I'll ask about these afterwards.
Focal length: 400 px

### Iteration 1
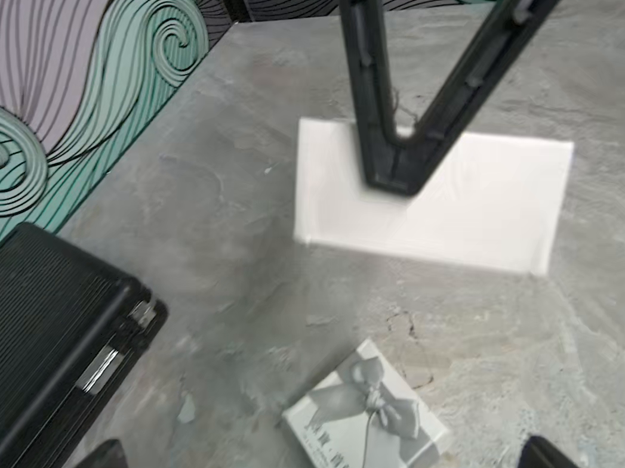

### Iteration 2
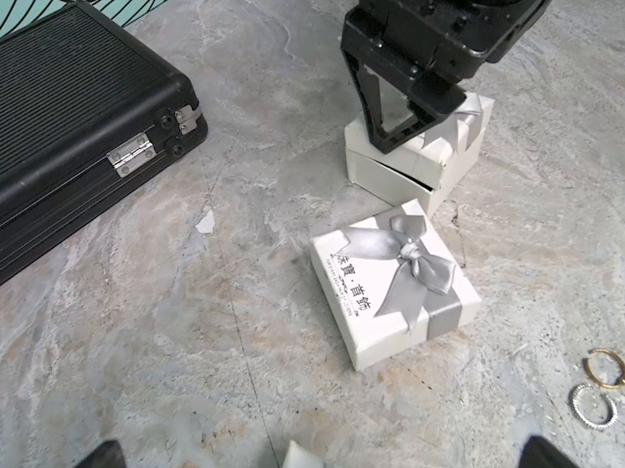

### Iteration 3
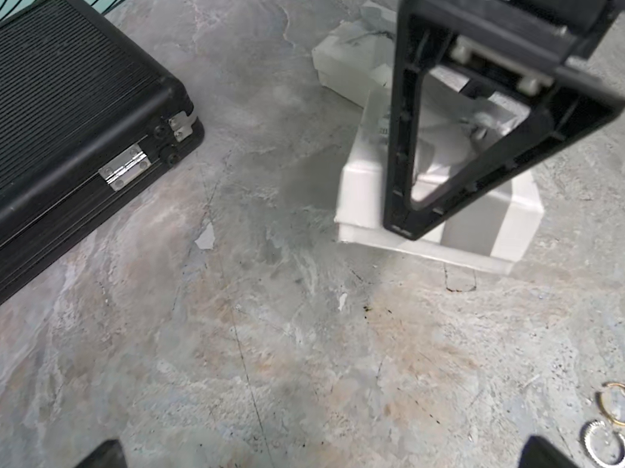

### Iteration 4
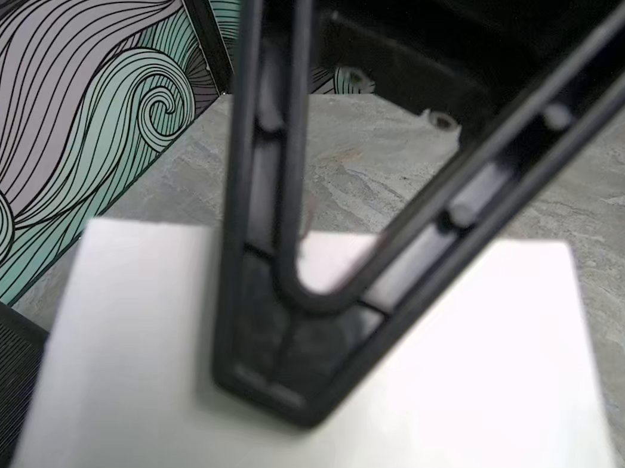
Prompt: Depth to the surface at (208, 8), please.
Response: Roughly 712 millimetres from the viewpoint.

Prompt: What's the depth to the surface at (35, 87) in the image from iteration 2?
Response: Approximately 333 millimetres.

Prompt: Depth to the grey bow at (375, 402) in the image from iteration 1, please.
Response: Looks like 243 millimetres.

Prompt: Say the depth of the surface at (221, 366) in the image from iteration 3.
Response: Somewhere near 257 millimetres.

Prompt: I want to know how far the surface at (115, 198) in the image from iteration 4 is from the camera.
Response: Roughly 628 millimetres from the viewpoint.

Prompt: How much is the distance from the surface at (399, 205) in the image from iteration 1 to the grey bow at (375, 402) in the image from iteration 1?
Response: Somewhere around 169 millimetres.

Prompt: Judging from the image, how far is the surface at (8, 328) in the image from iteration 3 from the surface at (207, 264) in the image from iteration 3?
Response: That's roughly 148 millimetres.

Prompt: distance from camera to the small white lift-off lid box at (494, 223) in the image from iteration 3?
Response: Somewhere near 145 millimetres.

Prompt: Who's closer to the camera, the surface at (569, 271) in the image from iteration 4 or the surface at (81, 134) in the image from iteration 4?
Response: Pretty sure it's the surface at (569, 271) in the image from iteration 4.

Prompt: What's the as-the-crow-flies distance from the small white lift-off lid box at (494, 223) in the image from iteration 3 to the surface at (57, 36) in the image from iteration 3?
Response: I get 376 millimetres.

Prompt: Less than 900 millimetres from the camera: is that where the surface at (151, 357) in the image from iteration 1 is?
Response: yes

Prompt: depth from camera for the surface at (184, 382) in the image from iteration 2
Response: Around 250 millimetres.

